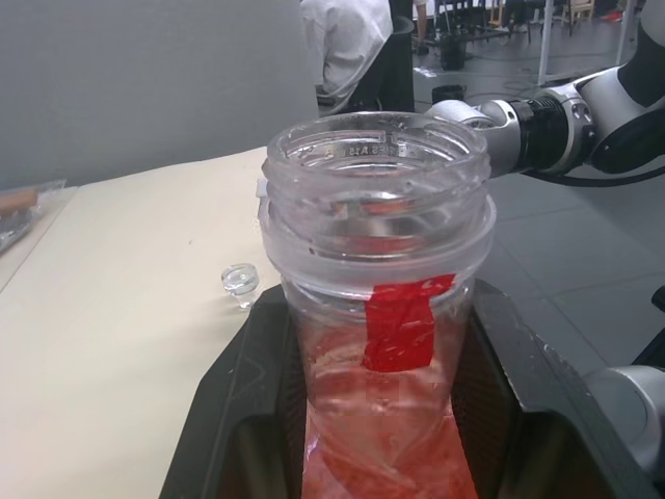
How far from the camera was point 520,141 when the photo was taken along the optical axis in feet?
1.002

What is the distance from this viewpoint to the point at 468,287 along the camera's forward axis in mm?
67

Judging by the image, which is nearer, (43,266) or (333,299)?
(333,299)

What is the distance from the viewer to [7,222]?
1.538 feet

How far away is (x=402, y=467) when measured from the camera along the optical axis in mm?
80

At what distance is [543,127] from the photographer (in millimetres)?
306

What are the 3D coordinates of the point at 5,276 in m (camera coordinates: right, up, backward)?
(-0.339, -0.029, -0.418)

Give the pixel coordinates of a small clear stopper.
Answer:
[239,278]

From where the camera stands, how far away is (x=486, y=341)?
0.208ft

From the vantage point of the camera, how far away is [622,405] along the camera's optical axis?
32.1 cm

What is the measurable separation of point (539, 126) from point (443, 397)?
294 millimetres

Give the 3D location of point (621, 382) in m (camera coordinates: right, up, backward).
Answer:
(0.239, -0.111, -0.332)

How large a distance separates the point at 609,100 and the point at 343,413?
32.7 centimetres

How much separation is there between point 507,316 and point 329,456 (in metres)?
0.046

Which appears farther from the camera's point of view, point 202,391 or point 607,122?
point 607,122

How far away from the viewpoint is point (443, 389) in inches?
2.87

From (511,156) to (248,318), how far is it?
0.292 metres

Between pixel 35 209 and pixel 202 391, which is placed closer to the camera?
pixel 202 391
